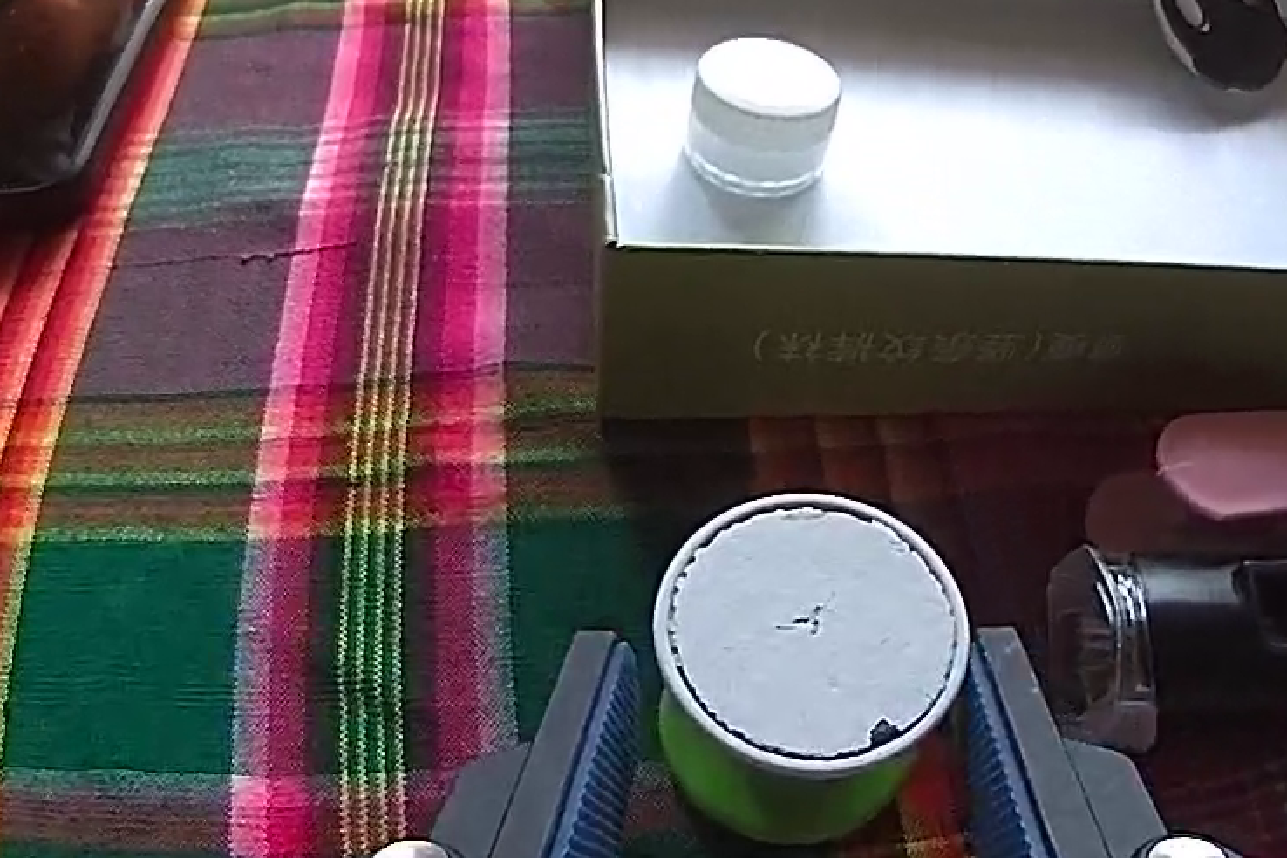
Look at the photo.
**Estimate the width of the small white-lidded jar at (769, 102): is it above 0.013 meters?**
Yes

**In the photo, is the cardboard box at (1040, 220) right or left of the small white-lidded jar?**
Right

